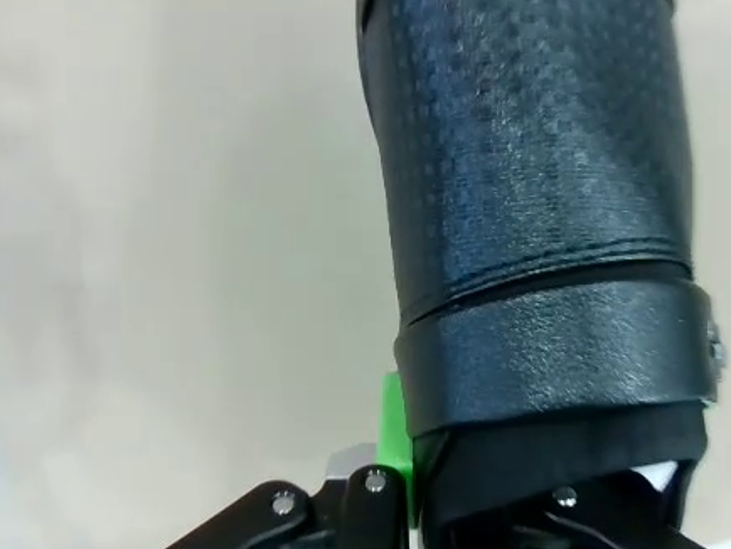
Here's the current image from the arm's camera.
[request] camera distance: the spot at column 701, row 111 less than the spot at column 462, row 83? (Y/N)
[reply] N
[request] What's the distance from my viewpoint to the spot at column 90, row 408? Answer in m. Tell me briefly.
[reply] 0.34 meters from the camera.
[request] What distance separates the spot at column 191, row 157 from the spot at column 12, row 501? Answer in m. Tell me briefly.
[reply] About 0.33 meters apart.
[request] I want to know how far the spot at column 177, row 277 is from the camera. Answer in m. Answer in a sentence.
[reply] Its depth is about 0.30 meters.
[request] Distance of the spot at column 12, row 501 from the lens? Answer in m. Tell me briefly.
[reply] Depth: 0.40 meters.
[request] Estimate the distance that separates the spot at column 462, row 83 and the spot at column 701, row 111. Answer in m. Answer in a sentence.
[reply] My estimate is 0.18 meters.
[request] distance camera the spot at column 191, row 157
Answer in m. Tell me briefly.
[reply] 0.27 meters, roughly.
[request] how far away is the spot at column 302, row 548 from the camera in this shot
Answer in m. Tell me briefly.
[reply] Somewhere near 0.10 meters.
